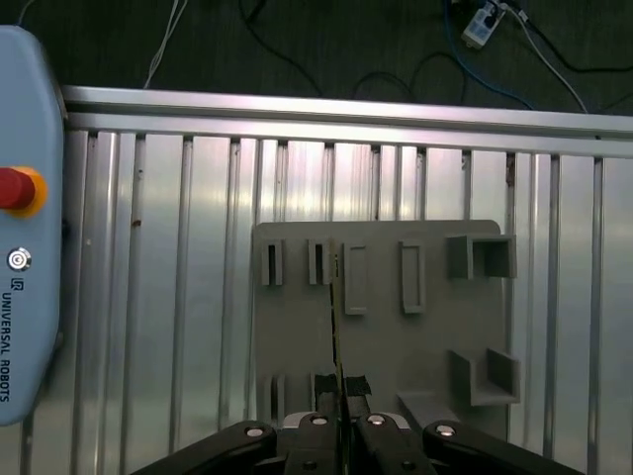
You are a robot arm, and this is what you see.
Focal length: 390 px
Tell me the distance from the viewpoint to the slatted aluminium table at column 189, row 297. I need it in cm. Digits only.
32.6

How far is the grey fixture plate at column 397, row 335 located from the slatted aluminium table at column 189, row 297 (cm)? Digits only.
17.5

Give the depth of the surface at column 66, row 279 relative to the camera. I need it in cm. Digits only.
32.1

Which sits further from the lens, the surface at column 114, row 33 or the grey fixture plate at column 397, row 335?
surface at column 114, row 33

Kindly provide the distance between the surface at column 176, row 199 and the single red button at column 14, row 188. I need it in cm. Digits only.
11.0

